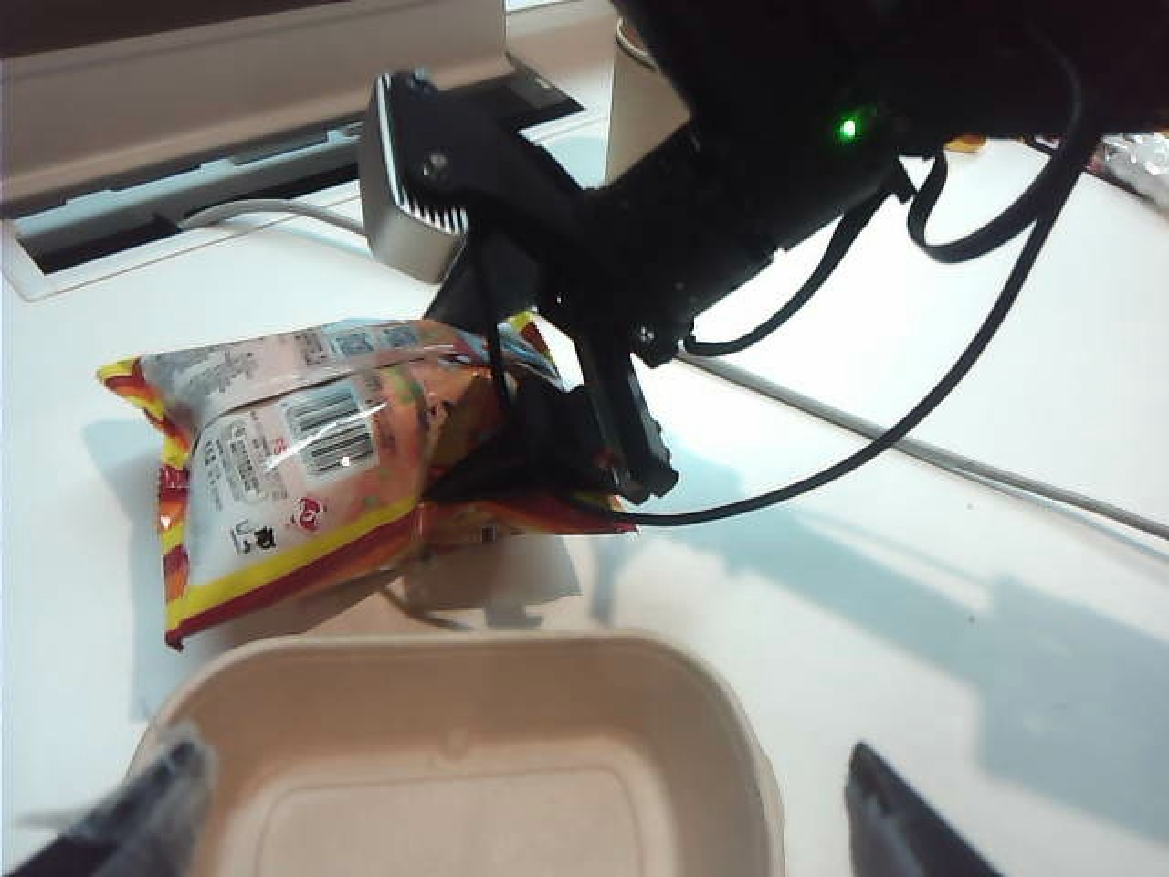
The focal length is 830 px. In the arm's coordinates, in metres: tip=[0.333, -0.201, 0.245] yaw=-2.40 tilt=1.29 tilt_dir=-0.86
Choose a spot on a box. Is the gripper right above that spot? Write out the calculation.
Box: pixel (477, 750)
Going straight down, the gripper lands: below the picture
Gap right in the picture: about -0.011 m
Gap up in the picture: about 0.090 m
Picture right, in the arm's axes = (cos(yaw), sin(yaw)) = (cos(-2.40), sin(-2.40)) = (-0.737, -0.675)
Picture up, in the arm's axes = (-sin(yaw), cos(yaw)) = (0.675, -0.737)
Move = gap right * picture right + gap up * picture up = -0.011 * (-0.737, -0.675) + 0.090 * (0.675, -0.737) = (0.069, -0.059) m
New position = tip + move = (0.333, -0.201) + (0.069, -0.059) = (0.402, -0.260) m
Distance to move = sqrt(0.069^2 + (-0.059)^2) = 0.091 m
Lined up (within 0.02 m)? 0.091 >= 0.02, so no
